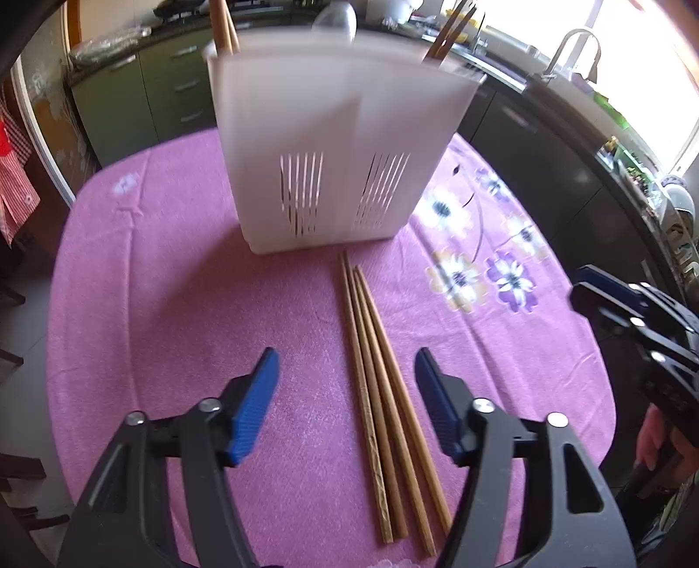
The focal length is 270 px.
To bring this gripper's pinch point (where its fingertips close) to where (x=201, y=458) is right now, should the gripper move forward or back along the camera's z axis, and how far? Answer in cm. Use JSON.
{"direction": "back", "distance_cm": 8.0}

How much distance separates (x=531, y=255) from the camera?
268mm

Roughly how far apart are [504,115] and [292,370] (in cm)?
84.8

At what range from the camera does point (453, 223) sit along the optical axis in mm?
263

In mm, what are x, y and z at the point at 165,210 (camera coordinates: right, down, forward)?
(-182, -76, 218)

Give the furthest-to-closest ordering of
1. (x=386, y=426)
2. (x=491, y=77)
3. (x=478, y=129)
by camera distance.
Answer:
(x=478, y=129), (x=491, y=77), (x=386, y=426)

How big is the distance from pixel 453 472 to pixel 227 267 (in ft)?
0.780

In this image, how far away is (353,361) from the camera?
0.184m

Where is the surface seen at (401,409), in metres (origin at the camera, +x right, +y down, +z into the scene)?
(0.039, 0.086, 0.172)

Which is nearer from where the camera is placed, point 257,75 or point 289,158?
point 257,75

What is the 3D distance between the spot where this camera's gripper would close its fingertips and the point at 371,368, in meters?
0.058

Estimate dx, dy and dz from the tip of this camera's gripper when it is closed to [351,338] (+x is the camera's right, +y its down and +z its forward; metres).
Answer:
(0.004, 0.002, 0.059)

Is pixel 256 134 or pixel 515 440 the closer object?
pixel 515 440

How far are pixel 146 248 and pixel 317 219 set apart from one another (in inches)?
6.51

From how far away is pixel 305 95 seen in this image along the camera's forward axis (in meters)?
0.098

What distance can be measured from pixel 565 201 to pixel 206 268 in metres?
0.849

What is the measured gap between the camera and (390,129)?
4.99 inches

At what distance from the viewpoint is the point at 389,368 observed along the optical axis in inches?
7.22

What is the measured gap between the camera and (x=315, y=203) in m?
0.171

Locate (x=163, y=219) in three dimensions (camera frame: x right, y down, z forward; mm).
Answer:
(-179, -65, 213)

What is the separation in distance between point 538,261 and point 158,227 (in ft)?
1.373

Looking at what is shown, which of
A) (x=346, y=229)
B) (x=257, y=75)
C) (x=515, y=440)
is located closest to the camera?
(x=515, y=440)

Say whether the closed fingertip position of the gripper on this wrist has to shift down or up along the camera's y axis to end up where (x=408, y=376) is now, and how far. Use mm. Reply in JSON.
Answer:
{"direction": "down", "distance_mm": 30}

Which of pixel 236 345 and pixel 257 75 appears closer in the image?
pixel 257 75

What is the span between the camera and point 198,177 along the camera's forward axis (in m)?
0.243

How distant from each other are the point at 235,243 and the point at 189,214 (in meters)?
0.066

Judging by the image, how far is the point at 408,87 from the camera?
102 mm
